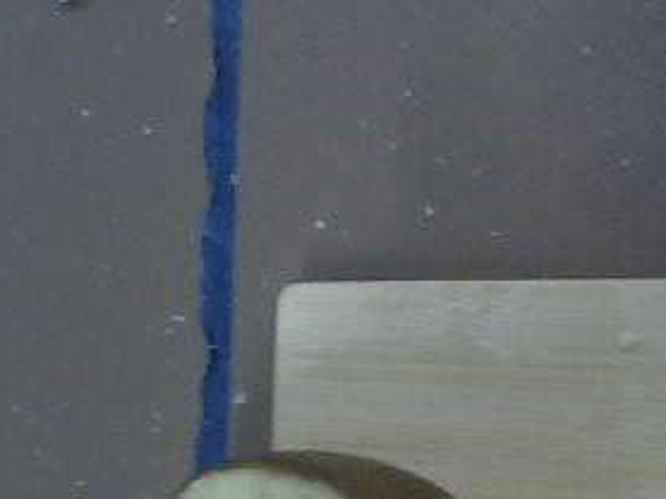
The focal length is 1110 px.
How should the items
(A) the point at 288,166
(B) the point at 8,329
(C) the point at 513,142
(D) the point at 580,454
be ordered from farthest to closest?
(B) the point at 8,329
(A) the point at 288,166
(C) the point at 513,142
(D) the point at 580,454

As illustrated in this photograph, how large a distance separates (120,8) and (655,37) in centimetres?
14.6

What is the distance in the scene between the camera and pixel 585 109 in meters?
0.241

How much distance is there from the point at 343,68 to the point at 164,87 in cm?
5.4

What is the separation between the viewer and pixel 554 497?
0.216 m

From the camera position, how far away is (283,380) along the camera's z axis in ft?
0.821

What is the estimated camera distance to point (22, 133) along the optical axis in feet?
1.047

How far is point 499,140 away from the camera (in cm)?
25.0

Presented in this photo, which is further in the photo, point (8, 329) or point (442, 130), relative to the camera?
point (8, 329)

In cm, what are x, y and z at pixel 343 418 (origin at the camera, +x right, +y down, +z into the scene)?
(0.2, 3.7, 24.1)

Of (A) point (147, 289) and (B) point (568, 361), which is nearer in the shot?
(B) point (568, 361)

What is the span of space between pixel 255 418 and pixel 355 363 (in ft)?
0.137

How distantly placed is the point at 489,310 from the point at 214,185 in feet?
0.294

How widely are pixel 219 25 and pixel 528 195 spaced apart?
0.319 feet

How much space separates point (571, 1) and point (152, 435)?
0.486 ft

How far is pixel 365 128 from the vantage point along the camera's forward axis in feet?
0.874

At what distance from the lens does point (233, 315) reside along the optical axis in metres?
0.278

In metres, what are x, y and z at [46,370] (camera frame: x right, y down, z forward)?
(-0.078, 0.033, 0.305)

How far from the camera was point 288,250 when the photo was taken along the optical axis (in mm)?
273

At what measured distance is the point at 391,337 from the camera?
238mm

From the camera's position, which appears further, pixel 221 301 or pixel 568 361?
pixel 221 301

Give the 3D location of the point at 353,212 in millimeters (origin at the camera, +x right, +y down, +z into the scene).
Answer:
(5, -9, 265)

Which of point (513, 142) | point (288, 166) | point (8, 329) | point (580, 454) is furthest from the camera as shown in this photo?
point (8, 329)
